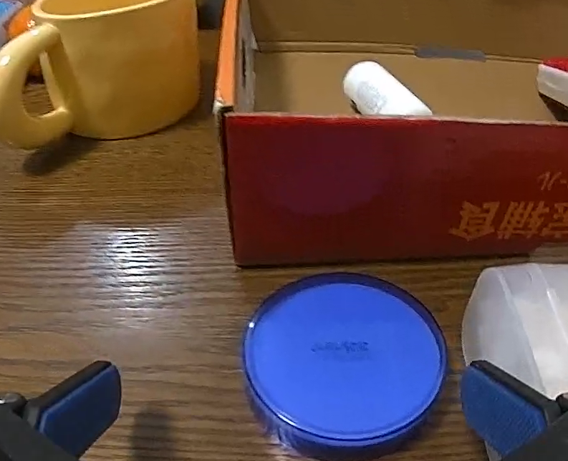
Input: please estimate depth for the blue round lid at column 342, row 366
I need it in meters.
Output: 0.163 meters
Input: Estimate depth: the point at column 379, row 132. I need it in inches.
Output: 6.8 inches
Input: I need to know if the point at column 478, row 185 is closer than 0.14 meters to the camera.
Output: No
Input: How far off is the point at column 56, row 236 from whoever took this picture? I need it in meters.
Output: 0.230 meters
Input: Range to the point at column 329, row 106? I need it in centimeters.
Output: 31.8 centimeters
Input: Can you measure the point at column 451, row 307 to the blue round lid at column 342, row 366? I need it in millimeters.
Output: 62 millimeters
